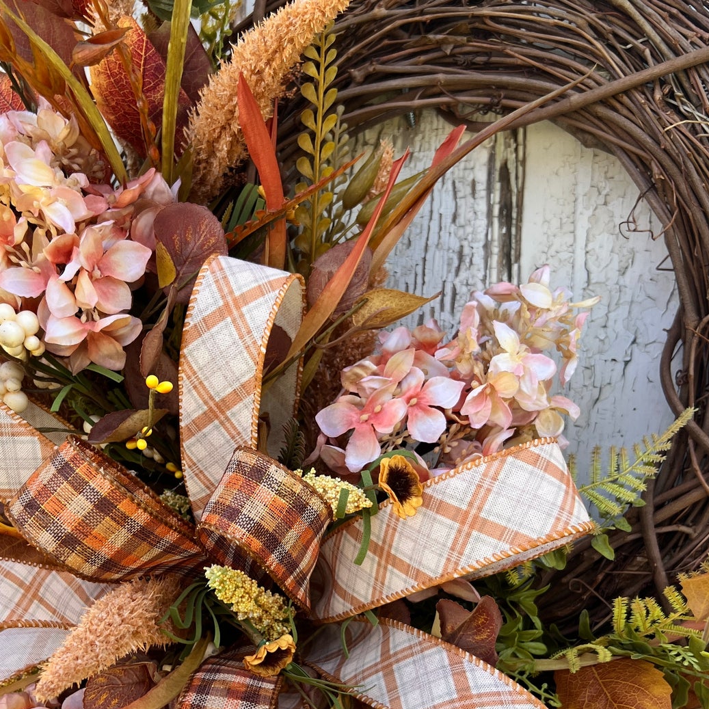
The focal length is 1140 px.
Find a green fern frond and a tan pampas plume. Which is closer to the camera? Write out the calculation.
Green fern frond: at (628, 471), depth ≈ 75.7 cm
Tan pampas plume: at (109, 633), depth ≈ 63.1 cm
Comparison: 63.1 < 75.7
Answer: tan pampas plume
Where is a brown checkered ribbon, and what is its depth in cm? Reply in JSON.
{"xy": [100, 519], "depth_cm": 65.7}
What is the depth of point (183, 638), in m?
0.717
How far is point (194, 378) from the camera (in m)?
0.698
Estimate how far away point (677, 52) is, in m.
0.774
